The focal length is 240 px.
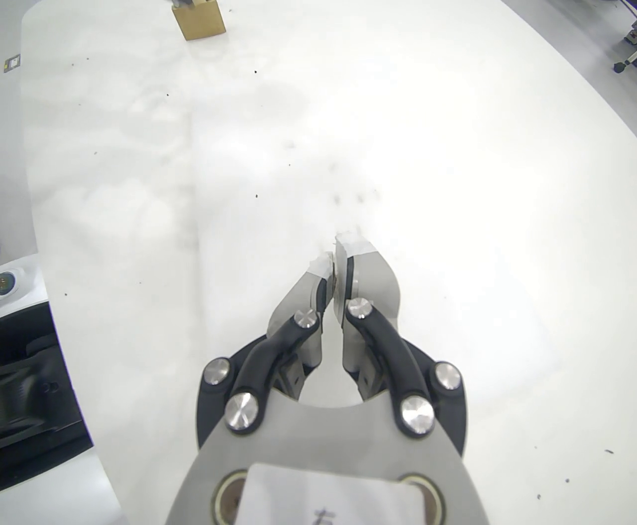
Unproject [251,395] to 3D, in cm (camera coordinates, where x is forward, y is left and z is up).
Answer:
(6.0, 1.9, -3.7)

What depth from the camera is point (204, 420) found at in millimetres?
61

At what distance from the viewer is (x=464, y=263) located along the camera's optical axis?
0.186 metres

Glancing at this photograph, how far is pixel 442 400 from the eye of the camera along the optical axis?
2.53 inches

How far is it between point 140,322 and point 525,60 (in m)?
0.472

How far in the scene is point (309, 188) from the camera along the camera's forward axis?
0.646 ft

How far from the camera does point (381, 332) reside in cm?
7.8

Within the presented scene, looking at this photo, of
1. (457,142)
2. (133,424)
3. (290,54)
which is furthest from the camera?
(290,54)

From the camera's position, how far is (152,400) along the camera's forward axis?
15.2 centimetres

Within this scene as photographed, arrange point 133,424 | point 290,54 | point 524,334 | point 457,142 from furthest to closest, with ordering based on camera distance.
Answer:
point 290,54 > point 457,142 > point 524,334 > point 133,424

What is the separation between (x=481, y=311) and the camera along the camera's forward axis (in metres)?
0.176

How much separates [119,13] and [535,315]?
558 mm

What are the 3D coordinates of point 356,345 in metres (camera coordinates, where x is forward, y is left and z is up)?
(0.086, -0.011, -0.033)

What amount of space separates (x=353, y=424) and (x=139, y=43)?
15.79 inches

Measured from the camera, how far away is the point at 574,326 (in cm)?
17.6

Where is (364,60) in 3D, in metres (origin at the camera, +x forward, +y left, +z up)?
(0.243, -0.041, 0.201)

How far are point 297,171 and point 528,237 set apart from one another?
0.199m

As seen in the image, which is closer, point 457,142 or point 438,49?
point 457,142

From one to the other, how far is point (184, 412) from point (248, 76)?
0.294m

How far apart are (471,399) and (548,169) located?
21.8 cm

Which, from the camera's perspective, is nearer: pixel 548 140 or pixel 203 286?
pixel 203 286

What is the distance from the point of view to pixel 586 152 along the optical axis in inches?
8.86

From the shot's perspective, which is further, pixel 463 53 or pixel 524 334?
pixel 463 53
